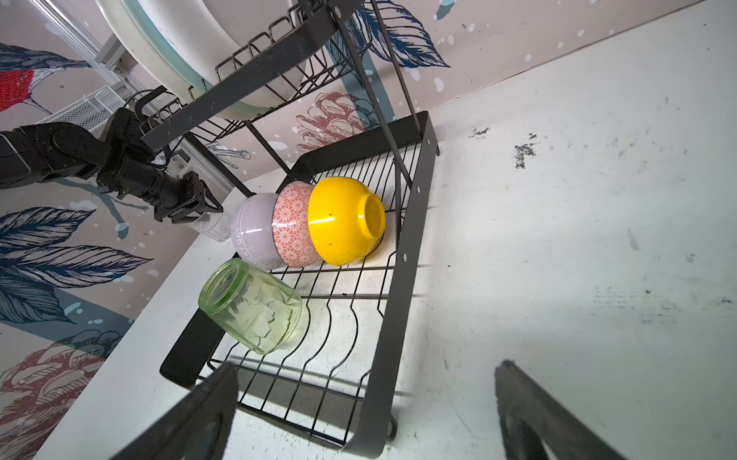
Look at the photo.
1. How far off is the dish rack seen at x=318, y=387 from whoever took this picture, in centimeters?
27.2
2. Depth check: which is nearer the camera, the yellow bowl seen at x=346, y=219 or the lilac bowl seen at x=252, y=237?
yellow bowl
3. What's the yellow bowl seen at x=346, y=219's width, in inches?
3.6
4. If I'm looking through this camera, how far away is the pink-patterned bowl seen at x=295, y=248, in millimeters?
323
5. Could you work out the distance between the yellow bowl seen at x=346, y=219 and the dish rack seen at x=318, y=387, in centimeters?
16.9
